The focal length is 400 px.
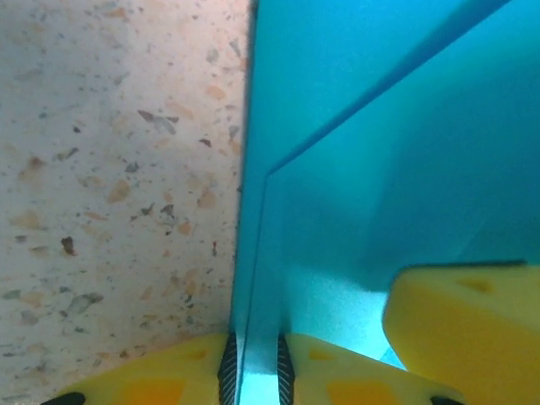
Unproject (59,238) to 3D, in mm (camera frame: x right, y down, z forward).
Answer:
(-35, 6, 64)

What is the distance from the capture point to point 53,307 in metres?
0.07

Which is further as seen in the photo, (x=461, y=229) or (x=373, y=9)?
(x=461, y=229)

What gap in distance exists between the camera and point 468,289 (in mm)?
71

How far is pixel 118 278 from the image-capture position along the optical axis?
0.237ft

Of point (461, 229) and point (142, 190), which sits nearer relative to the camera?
point (142, 190)

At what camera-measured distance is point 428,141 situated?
3.30 inches

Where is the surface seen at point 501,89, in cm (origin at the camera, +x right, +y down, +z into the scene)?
(4.9, -2.4, 8.6)

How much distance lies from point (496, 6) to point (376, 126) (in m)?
0.03

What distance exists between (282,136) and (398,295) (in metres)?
0.04

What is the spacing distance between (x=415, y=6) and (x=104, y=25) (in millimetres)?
53

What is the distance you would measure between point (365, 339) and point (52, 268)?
7.3cm

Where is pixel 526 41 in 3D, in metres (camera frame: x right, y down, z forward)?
(0.052, -0.033, 0.084)

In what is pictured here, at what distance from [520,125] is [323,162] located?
0.05 meters

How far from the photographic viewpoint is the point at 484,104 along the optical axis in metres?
0.09

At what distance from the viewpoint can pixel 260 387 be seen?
0.10 metres

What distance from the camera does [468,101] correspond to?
3.31 inches

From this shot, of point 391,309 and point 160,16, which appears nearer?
point 160,16

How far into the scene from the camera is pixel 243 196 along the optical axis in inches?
3.08

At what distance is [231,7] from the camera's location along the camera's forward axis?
0.213ft

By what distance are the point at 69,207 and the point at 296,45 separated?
0.153 feet
